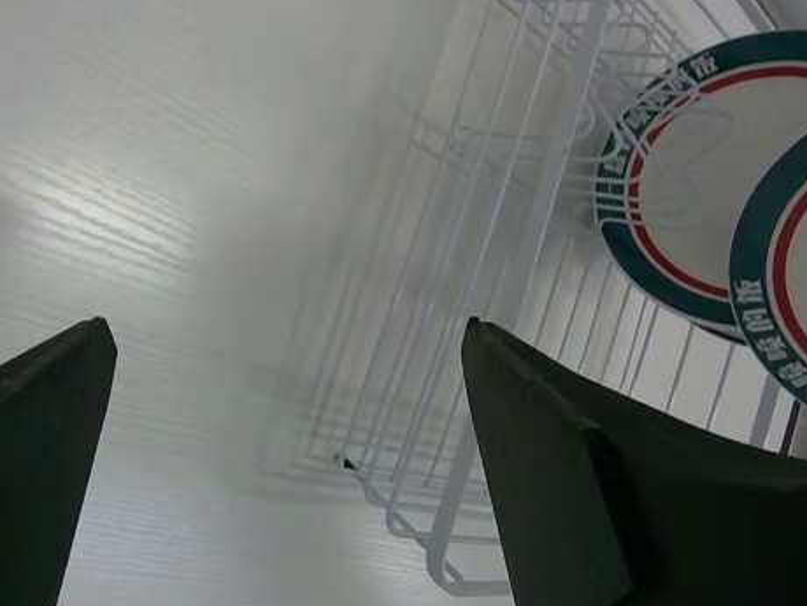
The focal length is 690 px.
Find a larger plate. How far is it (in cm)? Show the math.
Location: (685, 158)
Opposite edges: (645, 291), (784, 31)
Apparent size = √((784 − 645)² + (291 − 31)²) = 295 px
Actual size ≈ 18.7 cm
Distance from the camera = focal length × actual size / apparent size = 690 × 18.7 / 295 = 43.7 cm
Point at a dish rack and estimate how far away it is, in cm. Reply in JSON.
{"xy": [557, 28], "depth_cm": 47.2}
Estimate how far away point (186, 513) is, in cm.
34.8
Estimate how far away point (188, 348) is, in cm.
33.6
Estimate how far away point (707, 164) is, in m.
0.466
